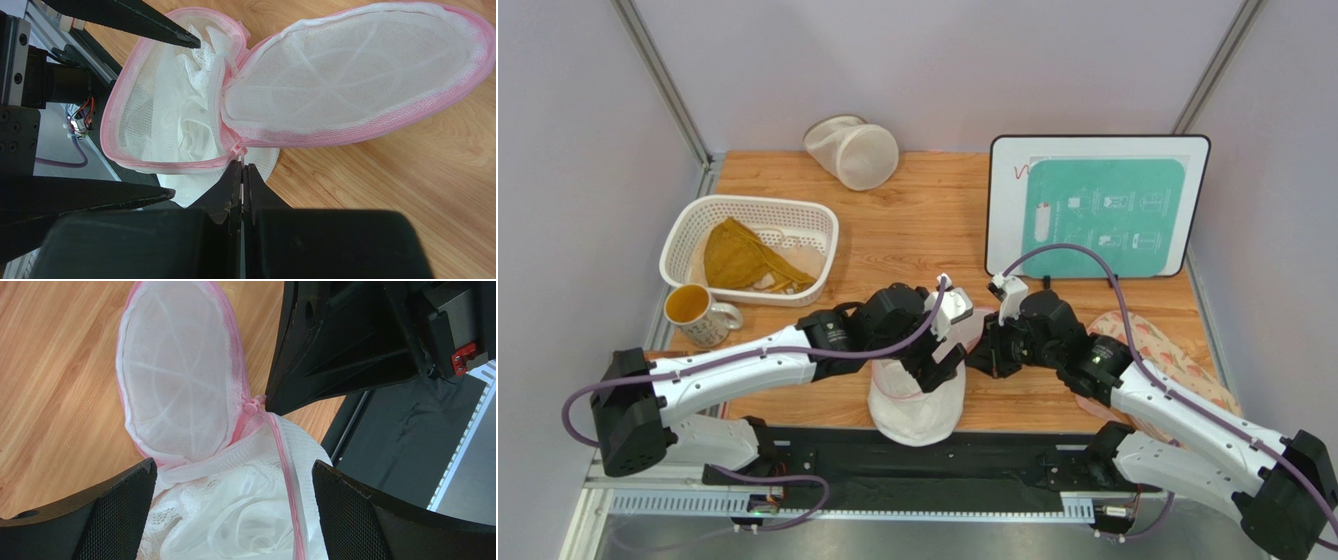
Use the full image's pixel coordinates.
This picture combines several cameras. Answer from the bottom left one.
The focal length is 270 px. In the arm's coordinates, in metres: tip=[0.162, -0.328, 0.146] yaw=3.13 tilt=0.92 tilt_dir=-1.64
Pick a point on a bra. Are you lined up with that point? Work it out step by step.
Bra: pixel (228, 523)
Spot straight below the gripper: (231, 463)
Offset right in the picture ≈ 0.001 m
Offset up in the picture ≈ -0.059 m
Picture right, in the arm's axes = (cos(yaw), sin(yaw)) = (cos(3.13), sin(3.13)) = (-1.000, 0.012)
Picture up, in the arm's axes = (-sin(yaw), cos(yaw)) = (-0.012, -1.000)
Move = offset right * picture right + offset up * picture up = 0.001 * (-1.000, 0.012) + (-0.059) * (-0.012, -1.000) = (0.000, 0.059) m
Target = tip + move = (0.162, -0.328) + (0.000, 0.059) = (0.162, -0.269) m
Length of the move = sqrt(0.000^2 + 0.059^2) = 0.059 m
Lined up (within 0.02 m)? 0.059 >= 0.02, so no
